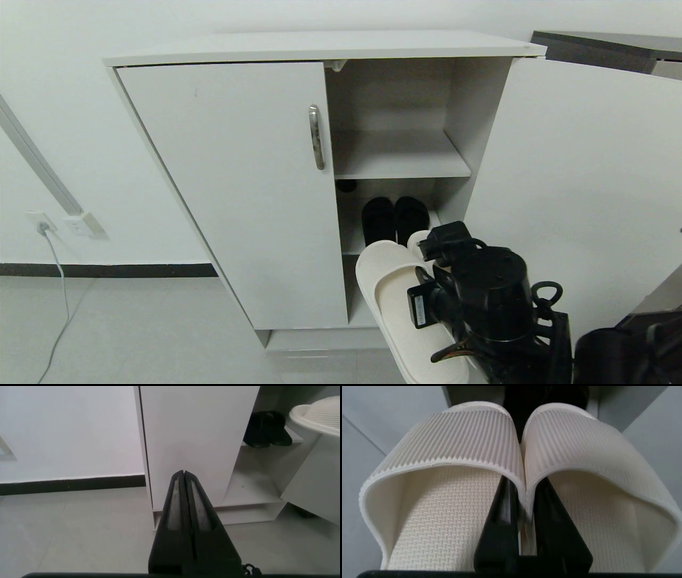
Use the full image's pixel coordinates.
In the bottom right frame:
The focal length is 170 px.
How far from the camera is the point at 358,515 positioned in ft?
2.035

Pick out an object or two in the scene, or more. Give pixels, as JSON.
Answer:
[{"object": "white slippers", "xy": [453, 455]}]
